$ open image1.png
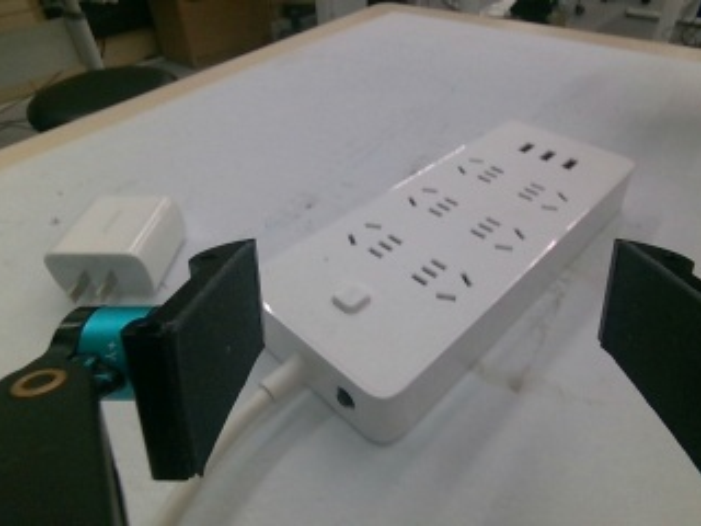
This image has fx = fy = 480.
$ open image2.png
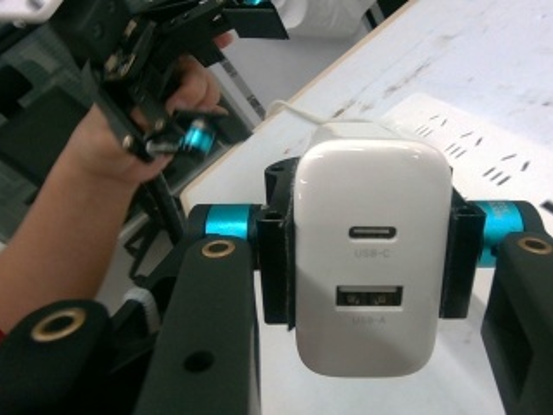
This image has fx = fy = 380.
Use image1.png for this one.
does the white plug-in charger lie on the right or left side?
Left.
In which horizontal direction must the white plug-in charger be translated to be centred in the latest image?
Left.
